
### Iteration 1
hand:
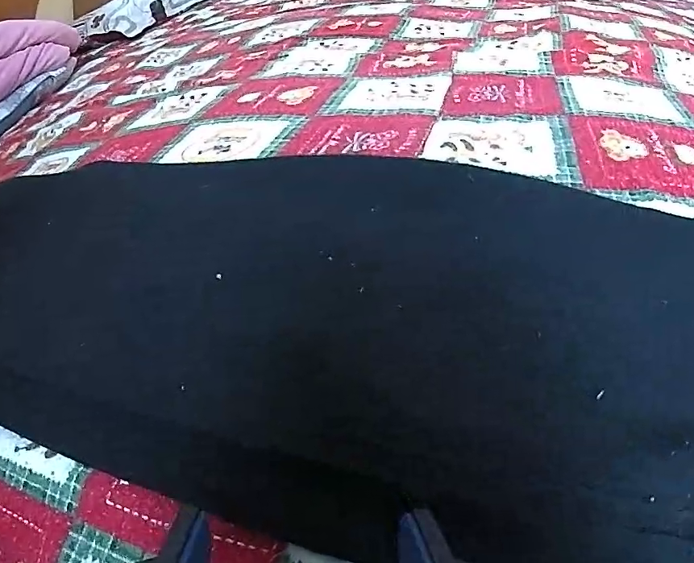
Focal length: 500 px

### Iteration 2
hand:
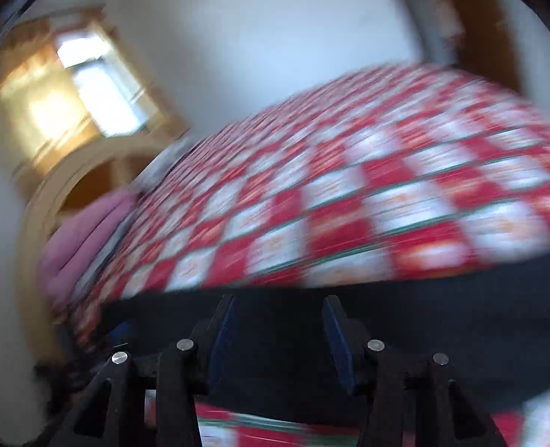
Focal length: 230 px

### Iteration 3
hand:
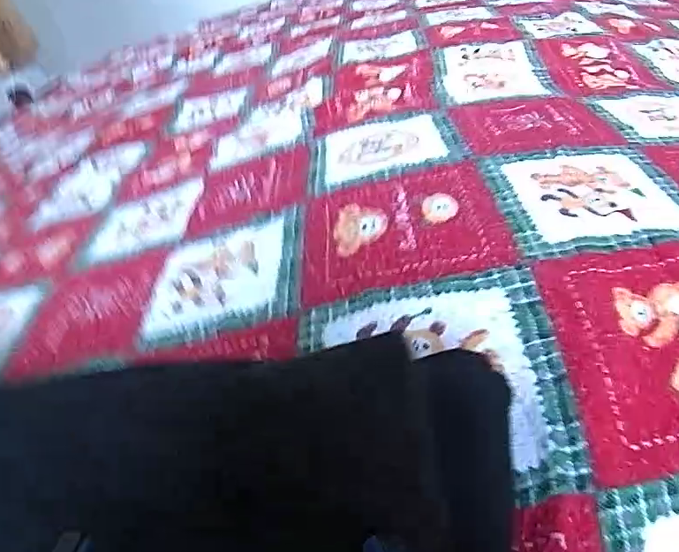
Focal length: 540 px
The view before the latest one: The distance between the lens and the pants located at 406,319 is 16 cm.
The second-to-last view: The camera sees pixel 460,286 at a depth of 14 cm.
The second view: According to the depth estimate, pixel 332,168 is 42 cm from the camera.
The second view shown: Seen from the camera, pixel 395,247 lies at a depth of 22 cm.
